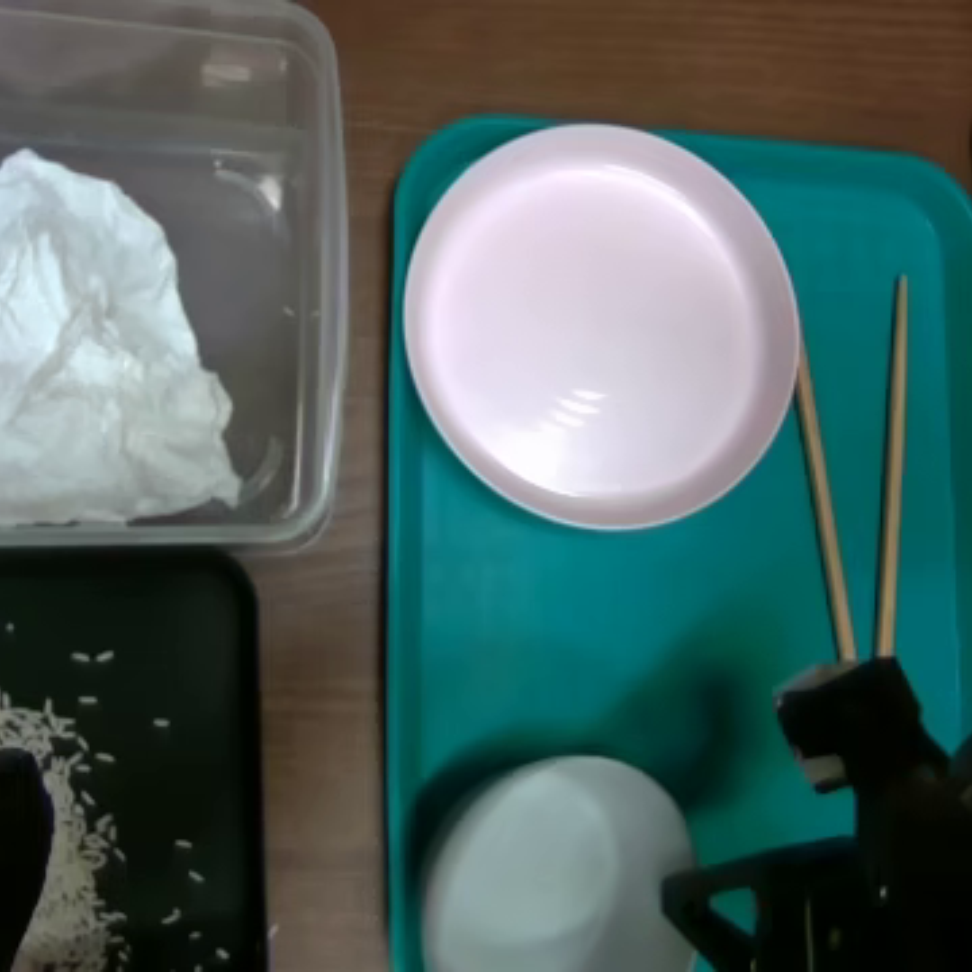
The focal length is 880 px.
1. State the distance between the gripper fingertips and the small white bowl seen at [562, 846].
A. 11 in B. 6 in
A
